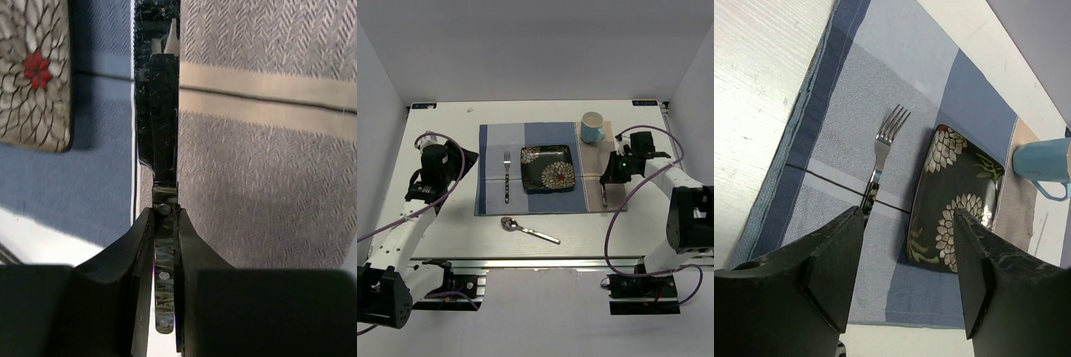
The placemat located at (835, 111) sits 20.6 cm from the gripper's fingertips.
